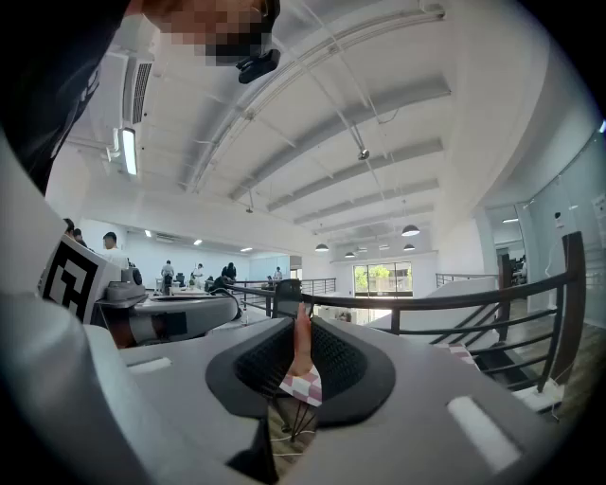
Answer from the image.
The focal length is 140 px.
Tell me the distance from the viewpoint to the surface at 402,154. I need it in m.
2.46 m
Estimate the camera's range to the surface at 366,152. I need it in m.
1.71 m
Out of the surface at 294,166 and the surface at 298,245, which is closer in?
the surface at 294,166
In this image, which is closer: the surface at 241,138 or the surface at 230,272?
the surface at 241,138
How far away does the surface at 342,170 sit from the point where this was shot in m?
3.25 m
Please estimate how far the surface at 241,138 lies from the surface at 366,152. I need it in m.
2.12 m
